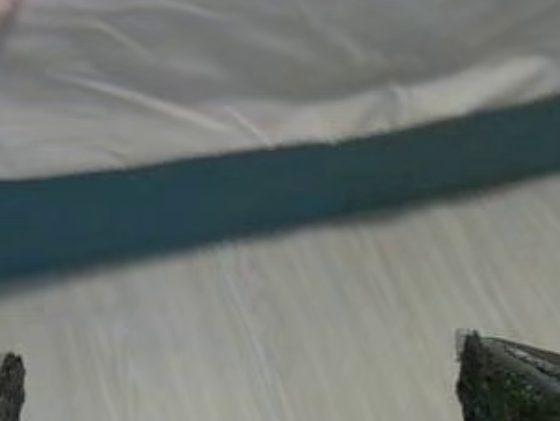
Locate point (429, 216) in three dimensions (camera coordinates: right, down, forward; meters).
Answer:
(0.187, 0.010, 1.013)

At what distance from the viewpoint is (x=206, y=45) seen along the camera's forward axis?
68.3 centimetres

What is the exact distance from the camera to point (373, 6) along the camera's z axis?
721mm

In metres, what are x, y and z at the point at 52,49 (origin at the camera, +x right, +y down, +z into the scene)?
(-0.190, -0.134, 0.627)

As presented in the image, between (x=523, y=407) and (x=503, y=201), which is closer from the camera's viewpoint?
(x=523, y=407)

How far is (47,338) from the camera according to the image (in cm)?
82.7

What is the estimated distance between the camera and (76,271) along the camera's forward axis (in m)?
0.890

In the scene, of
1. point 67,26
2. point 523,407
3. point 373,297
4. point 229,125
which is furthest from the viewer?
point 373,297

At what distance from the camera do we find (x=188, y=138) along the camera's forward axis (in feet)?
2.447

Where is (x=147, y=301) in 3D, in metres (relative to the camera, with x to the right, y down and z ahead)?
(-0.157, 0.107, 0.876)

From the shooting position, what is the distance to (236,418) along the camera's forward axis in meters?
0.796

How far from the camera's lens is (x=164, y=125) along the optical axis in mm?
726

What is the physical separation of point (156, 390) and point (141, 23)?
0.388 m

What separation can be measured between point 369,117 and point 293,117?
8.6 centimetres

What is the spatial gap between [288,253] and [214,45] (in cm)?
33.5

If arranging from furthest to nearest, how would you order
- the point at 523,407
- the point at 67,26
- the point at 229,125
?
the point at 229,125 → the point at 67,26 → the point at 523,407

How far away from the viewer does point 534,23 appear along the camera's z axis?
815 millimetres

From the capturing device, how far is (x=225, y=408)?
0.801m

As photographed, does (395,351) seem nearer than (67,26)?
No

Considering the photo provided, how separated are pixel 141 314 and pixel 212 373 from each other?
0.111m

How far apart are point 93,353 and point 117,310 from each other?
2.46 inches

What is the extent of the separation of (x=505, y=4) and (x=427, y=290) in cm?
33.1

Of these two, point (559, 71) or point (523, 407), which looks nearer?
point (523, 407)
